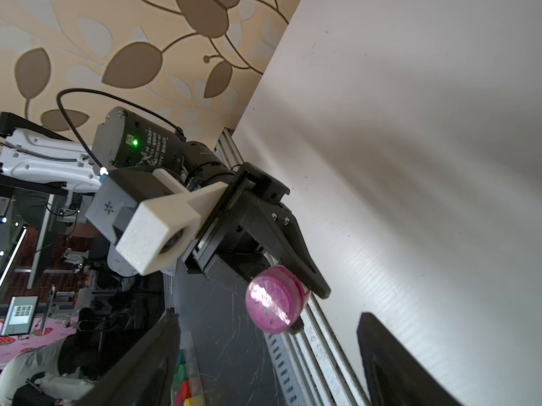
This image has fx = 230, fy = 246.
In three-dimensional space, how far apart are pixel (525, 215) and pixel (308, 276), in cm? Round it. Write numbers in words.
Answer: twenty centimetres
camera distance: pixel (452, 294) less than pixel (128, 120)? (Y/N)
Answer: N
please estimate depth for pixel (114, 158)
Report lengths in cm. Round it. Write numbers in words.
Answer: eighteen centimetres
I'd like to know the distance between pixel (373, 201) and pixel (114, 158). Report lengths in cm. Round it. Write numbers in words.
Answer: twenty-nine centimetres
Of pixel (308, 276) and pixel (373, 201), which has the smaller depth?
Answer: pixel (308, 276)
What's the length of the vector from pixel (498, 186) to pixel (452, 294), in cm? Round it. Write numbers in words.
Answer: ten centimetres
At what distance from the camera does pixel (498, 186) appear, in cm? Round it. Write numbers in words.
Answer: twenty-one centimetres
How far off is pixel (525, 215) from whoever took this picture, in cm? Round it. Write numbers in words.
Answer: twenty centimetres
